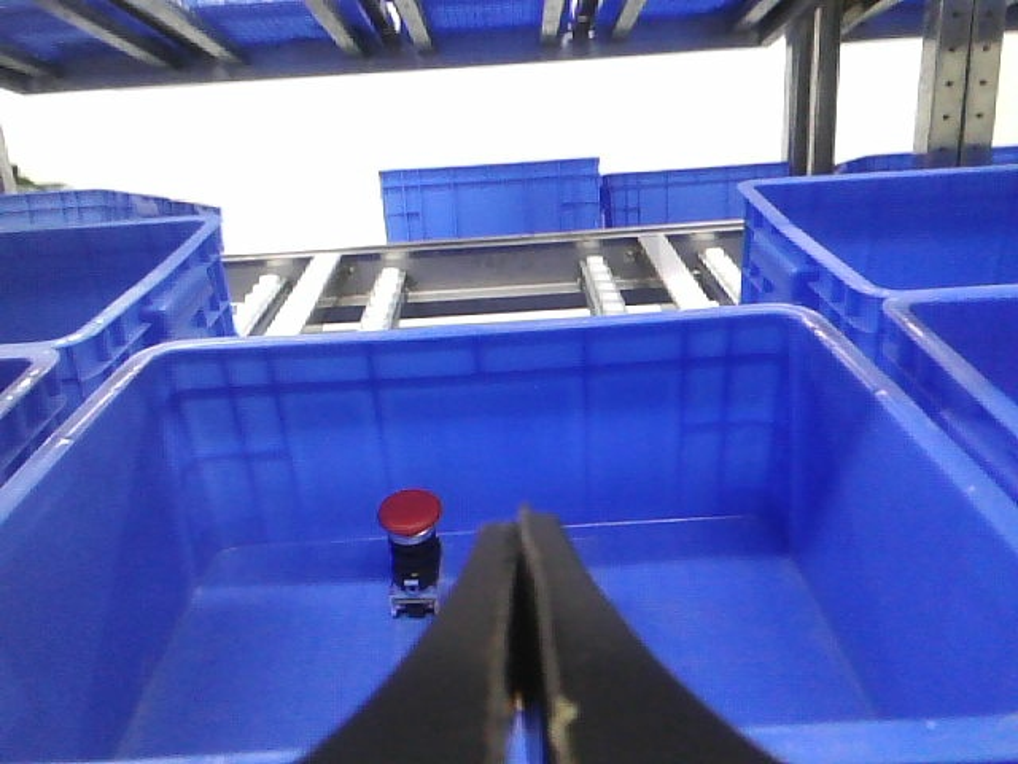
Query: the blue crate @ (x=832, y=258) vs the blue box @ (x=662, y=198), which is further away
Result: The blue box is the farther one.
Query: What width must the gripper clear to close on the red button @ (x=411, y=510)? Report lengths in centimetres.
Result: Somewhere near 3.8 centimetres.
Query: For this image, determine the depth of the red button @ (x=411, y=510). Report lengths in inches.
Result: Roughly 18.6 inches from the viewpoint.
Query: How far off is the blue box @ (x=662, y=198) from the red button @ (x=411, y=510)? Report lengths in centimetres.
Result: My estimate is 151.3 centimetres.
